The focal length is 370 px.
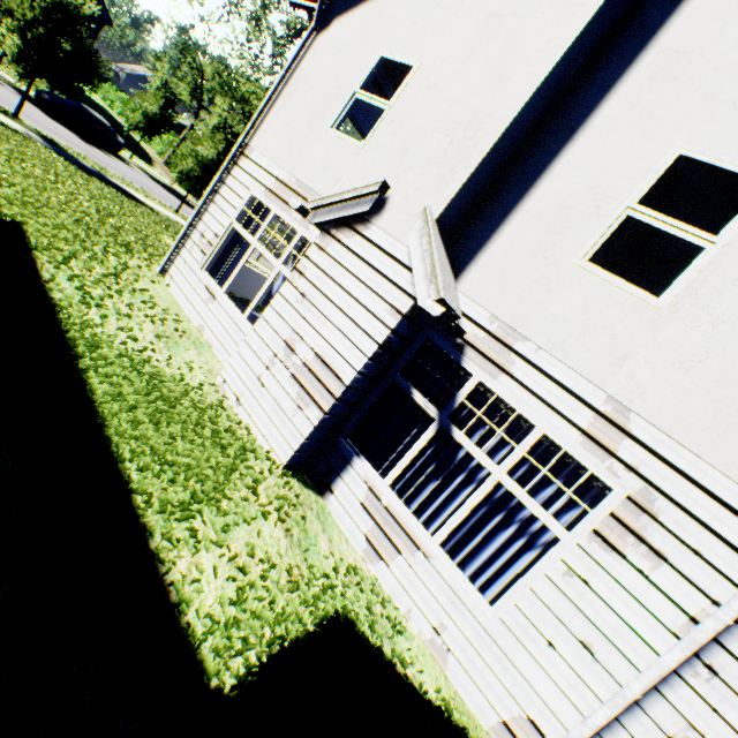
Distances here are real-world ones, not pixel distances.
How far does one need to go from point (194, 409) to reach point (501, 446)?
394cm

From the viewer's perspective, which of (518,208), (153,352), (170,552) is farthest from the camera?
(153,352)

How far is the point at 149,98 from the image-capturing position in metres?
27.7

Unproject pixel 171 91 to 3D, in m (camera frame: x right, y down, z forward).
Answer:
(-14.94, -20.95, 27.88)

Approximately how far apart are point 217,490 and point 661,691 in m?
4.47

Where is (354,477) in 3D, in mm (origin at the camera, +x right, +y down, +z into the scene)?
(-201, 1520, 5148)

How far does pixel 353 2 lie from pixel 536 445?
8.57 metres

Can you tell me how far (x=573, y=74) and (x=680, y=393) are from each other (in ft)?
13.2

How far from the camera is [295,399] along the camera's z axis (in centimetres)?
514

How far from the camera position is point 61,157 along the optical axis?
1684cm

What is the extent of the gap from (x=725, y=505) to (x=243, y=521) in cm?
450

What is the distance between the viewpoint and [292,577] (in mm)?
3697

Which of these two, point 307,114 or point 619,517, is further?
point 307,114

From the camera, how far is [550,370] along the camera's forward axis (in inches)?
165

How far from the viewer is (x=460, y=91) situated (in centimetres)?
476

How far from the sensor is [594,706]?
349 centimetres

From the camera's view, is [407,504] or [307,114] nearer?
[407,504]

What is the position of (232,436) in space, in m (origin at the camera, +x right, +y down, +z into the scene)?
(-1.79, 0.88, 4.83)

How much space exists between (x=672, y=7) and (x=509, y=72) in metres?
1.93

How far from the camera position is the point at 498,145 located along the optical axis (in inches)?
177

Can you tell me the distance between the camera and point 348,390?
487 centimetres

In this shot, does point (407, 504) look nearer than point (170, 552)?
No

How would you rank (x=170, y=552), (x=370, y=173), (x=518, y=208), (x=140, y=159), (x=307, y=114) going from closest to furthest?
(x=170, y=552) < (x=518, y=208) < (x=370, y=173) < (x=307, y=114) < (x=140, y=159)
